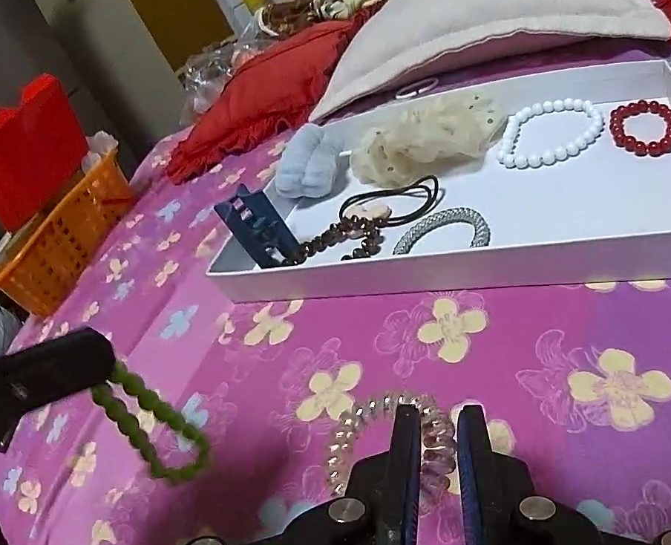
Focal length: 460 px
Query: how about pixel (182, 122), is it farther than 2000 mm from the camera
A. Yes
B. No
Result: B.
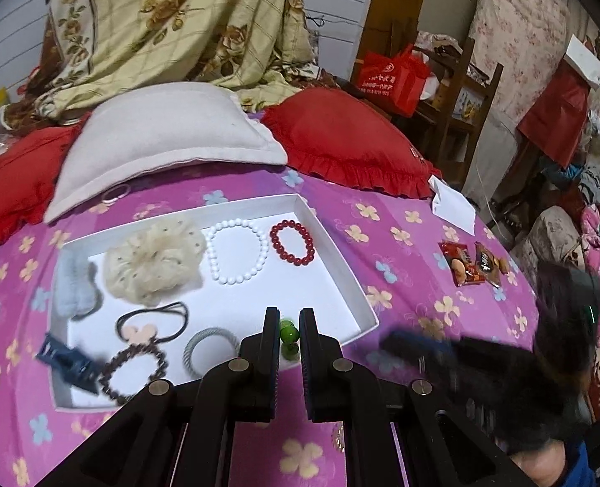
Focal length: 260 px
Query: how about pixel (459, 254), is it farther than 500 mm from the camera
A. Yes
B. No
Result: B.
